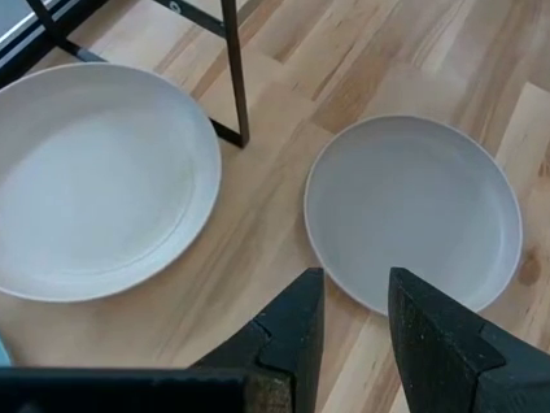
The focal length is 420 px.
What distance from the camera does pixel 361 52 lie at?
1.412 ft

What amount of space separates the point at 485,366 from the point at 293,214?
0.301m

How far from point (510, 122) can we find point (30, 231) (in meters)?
0.443

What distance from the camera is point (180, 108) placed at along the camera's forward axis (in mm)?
367

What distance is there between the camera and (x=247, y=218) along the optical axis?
1.160 feet

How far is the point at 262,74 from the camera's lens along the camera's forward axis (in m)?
0.413

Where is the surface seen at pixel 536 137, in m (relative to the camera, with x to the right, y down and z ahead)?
(0.264, -0.071, 0.398)

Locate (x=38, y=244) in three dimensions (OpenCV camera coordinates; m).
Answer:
(-0.179, 0.029, 0.340)

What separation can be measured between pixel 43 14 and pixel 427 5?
38.3 cm

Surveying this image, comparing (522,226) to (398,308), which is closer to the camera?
(398,308)

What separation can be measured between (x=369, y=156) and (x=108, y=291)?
0.239 meters

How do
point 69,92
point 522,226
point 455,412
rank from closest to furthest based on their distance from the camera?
point 455,412 < point 522,226 < point 69,92

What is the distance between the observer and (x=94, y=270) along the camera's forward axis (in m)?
0.334

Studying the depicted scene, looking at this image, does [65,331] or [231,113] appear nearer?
[65,331]

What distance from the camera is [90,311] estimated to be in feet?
1.056

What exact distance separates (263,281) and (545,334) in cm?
23.6

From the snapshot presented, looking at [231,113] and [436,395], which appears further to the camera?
[231,113]

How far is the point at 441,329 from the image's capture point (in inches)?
2.71

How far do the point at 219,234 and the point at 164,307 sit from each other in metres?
0.069

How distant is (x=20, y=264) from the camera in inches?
13.18

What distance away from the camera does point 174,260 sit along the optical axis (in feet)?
1.022

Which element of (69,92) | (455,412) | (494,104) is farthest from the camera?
(494,104)

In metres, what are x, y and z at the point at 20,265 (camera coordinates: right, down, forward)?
(-0.189, 0.044, 0.334)
